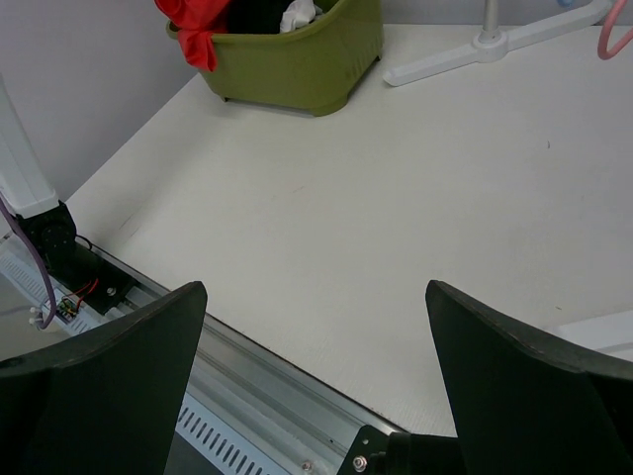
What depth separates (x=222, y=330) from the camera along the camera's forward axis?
19.81 inches

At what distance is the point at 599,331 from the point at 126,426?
1.363ft

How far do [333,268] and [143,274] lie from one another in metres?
0.310

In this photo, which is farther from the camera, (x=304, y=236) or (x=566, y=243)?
(x=304, y=236)

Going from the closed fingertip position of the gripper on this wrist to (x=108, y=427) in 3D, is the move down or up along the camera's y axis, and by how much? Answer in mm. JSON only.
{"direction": "down", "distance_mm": 23}

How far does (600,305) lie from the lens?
39.1 cm

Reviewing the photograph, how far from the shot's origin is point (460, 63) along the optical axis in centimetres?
66.7

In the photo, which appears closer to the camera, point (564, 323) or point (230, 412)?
point (564, 323)

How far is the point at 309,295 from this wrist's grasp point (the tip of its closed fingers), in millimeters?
352

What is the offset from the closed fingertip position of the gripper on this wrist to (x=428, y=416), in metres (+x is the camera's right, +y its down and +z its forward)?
(0.111, 0.154, 0.230)

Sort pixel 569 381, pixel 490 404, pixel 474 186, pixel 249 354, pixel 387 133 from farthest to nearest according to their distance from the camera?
pixel 387 133 > pixel 474 186 > pixel 249 354 > pixel 490 404 > pixel 569 381

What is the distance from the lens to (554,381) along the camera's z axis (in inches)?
2.75

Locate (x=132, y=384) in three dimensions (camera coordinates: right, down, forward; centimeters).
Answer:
(-4.5, 3.4, 9.3)

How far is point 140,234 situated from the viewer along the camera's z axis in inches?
26.23

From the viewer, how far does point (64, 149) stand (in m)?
0.827

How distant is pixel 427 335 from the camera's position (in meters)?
0.425

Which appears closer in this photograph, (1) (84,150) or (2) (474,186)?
(2) (474,186)

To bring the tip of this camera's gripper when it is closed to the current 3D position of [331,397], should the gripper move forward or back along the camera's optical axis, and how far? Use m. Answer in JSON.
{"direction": "forward", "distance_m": 0.266}

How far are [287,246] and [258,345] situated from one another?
5.81 inches

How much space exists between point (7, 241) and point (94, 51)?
17.12 inches

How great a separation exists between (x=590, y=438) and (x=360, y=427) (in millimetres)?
361

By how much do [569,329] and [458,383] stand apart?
324 millimetres

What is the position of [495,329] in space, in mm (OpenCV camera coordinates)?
(44, 21, 95)

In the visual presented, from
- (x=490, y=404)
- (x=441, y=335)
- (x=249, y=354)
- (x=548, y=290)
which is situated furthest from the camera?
(x=249, y=354)

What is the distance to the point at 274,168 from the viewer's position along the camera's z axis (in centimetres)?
66.1

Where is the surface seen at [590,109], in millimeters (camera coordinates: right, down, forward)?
(385, -187, 538)

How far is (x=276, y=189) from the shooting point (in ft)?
2.066
